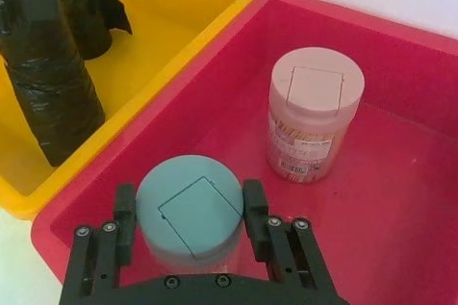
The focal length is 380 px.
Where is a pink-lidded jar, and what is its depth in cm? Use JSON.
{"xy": [318, 83], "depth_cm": 20.7}
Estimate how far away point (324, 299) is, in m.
0.10
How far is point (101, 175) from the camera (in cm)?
20.3
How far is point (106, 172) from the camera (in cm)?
20.5
